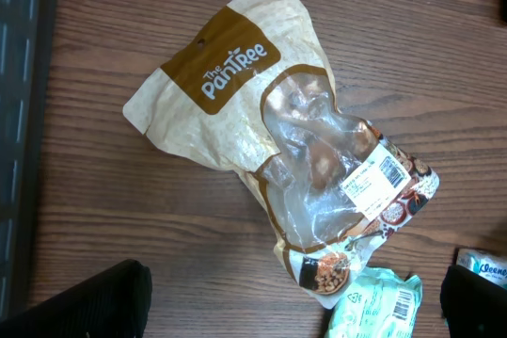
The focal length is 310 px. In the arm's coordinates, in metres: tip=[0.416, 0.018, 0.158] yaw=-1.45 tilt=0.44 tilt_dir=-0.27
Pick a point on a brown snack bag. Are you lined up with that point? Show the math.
Brown snack bag: at (282, 141)
Going straight down, the gripper lands at: (259, 205)
Offset right in the picture ≈ 0.016 m
Offset up in the picture ≈ 0.048 m
Picture right, in the arm's axes = (cos(yaw), sin(yaw)) = (cos(-1.45), sin(-1.45)) = (0.121, -0.993)
Picture up, in the arm's axes = (-sin(yaw), cos(yaw)) = (0.993, 0.121)
Move = offset right × picture right + offset up × picture up = 0.016 × (0.121, -0.993) + 0.048 × (0.993, 0.121) = (0.050, -0.010) m
Goal = tip + move = (0.416, 0.018) + (0.050, -0.010) = (0.466, 0.008) m
Distance to move = √(0.050² + (-0.010)²) = 0.051 m
Lined up (within 0.02 m)? 0.051 ≥ 0.02, so no
